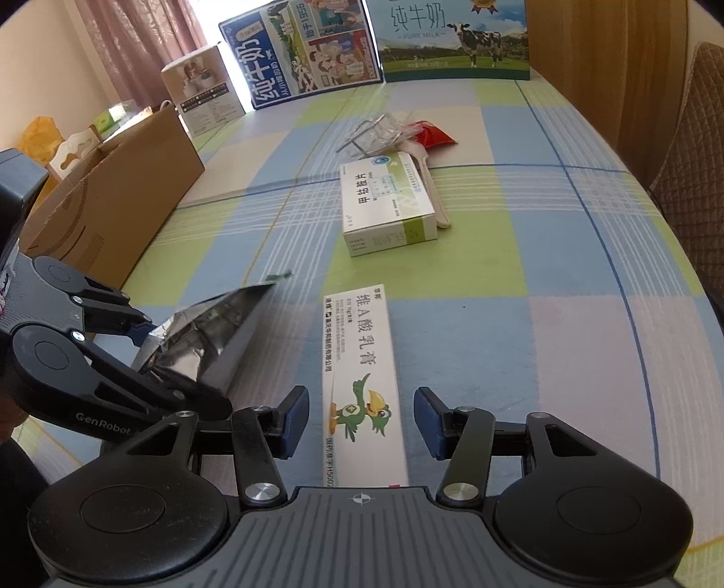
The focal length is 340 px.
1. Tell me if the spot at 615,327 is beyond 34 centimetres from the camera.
no
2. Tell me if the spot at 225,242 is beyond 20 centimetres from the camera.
yes
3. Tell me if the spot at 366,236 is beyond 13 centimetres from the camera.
yes
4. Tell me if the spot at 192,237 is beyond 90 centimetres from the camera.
no
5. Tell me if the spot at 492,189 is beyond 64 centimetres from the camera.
no
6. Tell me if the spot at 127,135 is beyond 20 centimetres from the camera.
yes
